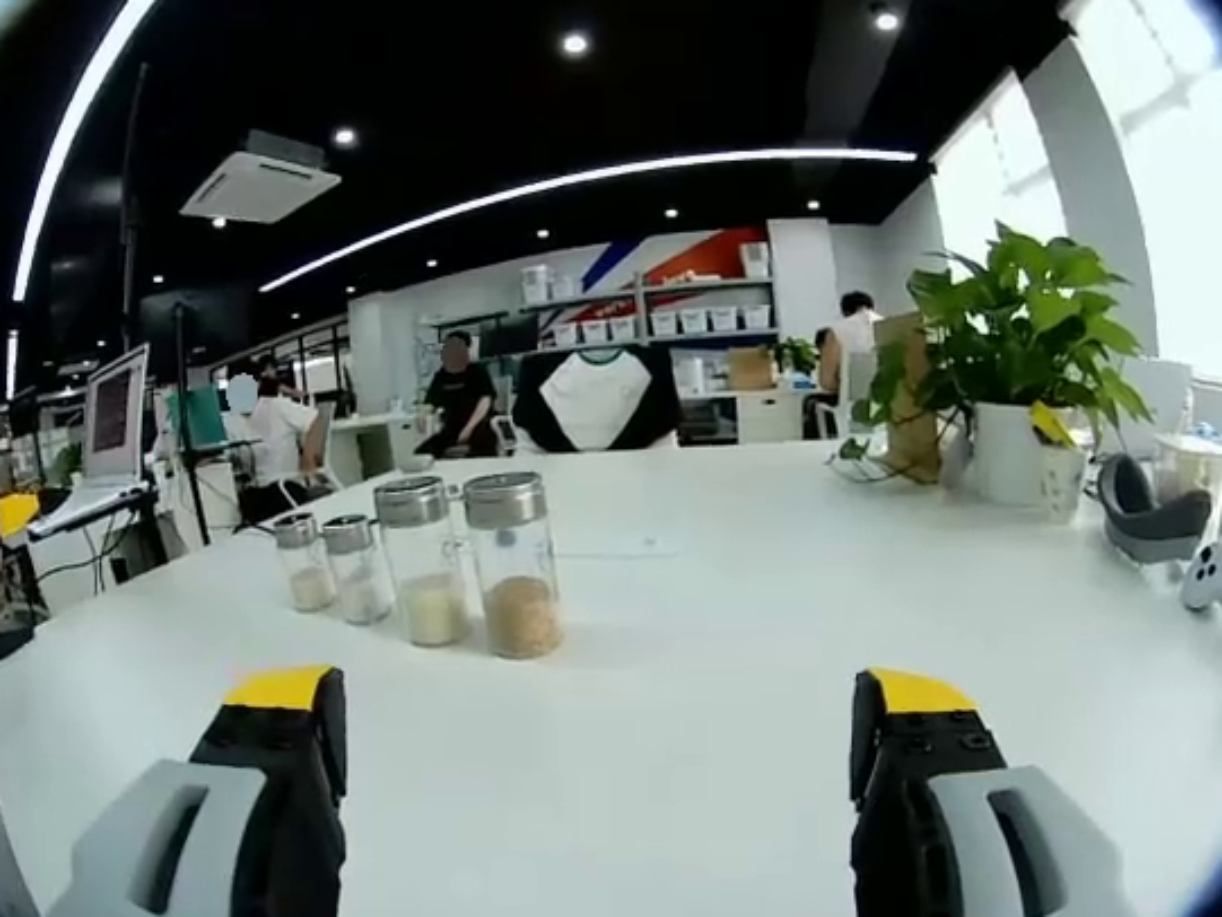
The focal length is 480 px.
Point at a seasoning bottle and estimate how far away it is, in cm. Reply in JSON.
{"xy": [504, 507], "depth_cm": 28.7}
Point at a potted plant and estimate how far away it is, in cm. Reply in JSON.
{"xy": [992, 360], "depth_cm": 43.1}
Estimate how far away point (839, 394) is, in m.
2.348
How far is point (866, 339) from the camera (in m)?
2.160
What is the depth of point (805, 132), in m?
2.926
